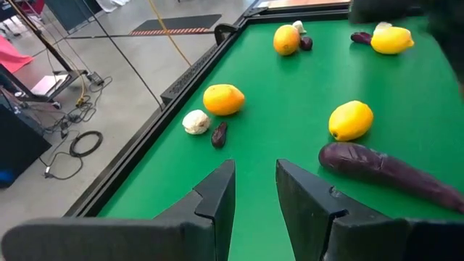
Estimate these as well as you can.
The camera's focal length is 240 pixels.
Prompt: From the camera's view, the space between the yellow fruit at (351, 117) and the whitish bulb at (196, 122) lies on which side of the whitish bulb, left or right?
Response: right

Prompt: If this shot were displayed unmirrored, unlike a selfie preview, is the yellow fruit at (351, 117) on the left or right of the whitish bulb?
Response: right

